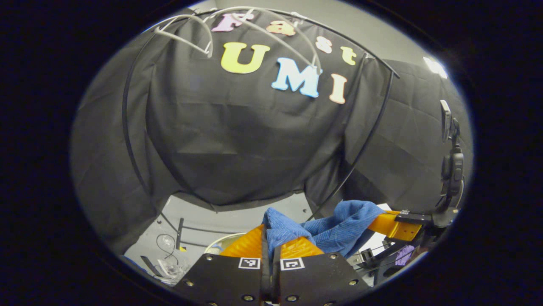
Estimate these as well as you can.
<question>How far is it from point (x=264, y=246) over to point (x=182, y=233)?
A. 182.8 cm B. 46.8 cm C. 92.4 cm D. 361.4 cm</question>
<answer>C</answer>
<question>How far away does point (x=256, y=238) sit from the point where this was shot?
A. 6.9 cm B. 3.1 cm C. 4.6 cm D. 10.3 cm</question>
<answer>D</answer>
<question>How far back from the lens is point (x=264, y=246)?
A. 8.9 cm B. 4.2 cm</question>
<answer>A</answer>
